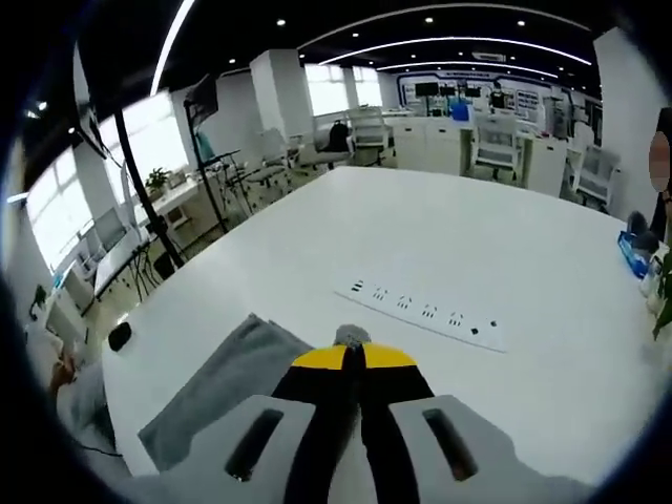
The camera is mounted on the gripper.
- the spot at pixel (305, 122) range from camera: 400cm.
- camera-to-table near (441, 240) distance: 43cm.
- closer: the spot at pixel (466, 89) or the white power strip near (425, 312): The white power strip near (425, 312).
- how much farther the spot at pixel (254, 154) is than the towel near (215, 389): 407cm.
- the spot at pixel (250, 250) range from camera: 52cm.
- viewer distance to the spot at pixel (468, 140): 217cm.
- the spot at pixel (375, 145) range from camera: 245cm.
